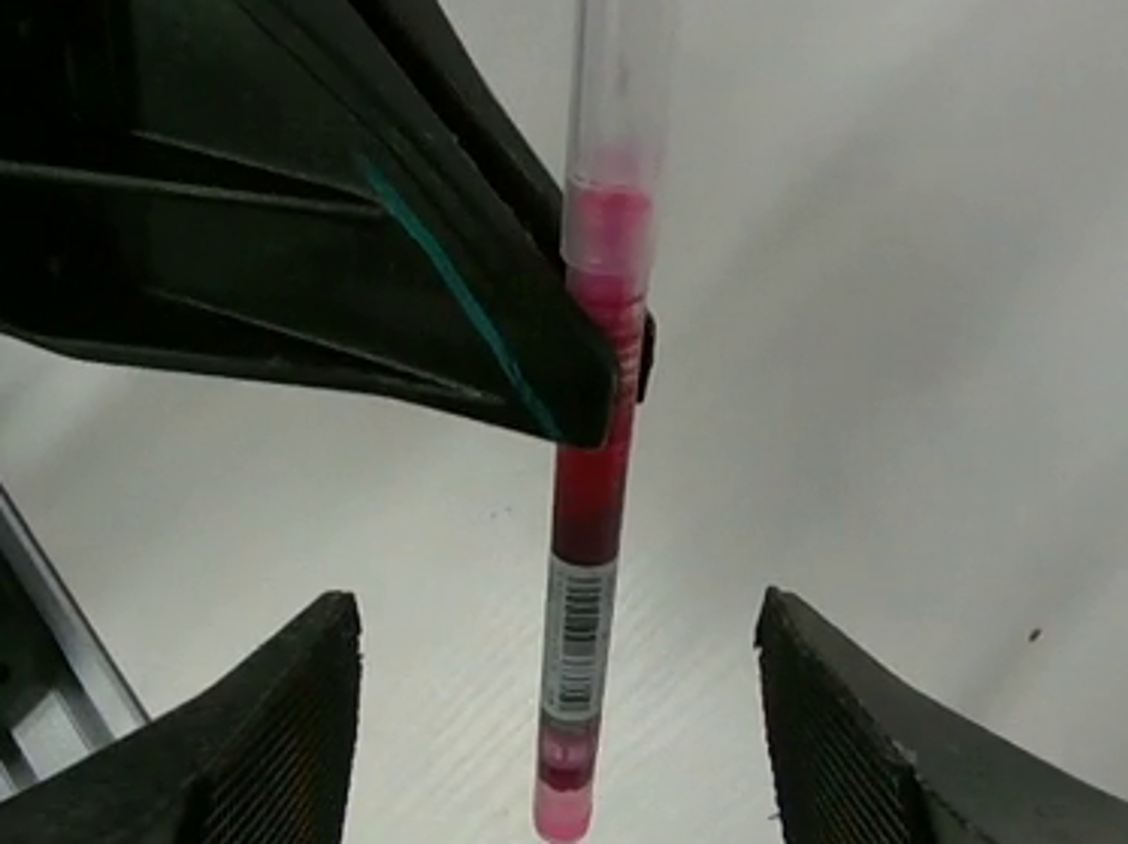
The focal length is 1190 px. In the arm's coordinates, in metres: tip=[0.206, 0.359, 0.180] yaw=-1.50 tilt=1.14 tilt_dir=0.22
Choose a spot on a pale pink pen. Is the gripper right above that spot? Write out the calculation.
Pale pink pen: pixel (582, 615)
Spot straight below the gripper: (580, 632)
Error right in the picture ≈ 0.000 m
Error up in the picture ≈ 0.003 m
Picture right, in the arm's axes = (cos(yaw), sin(yaw)) = (cos(-1.50), sin(-1.50)) = (0.071, -0.997)
Picture up, in the arm's axes = (-sin(yaw), cos(yaw)) = (0.997, 0.071)
Move = error right × picture right + error up × picture up = 0.000 × (0.071, -0.997) + 0.003 × (0.997, 0.071) = (0.003, 0.000) m
New position = tip + move = (0.206, 0.359) + (0.003, 0.000) = (0.209, 0.359) m
Length of the move = √(0.003² + 0.000²) = 0.003 m
Lined up (within 0.02 m)? 0.003 < 0.02, so yes
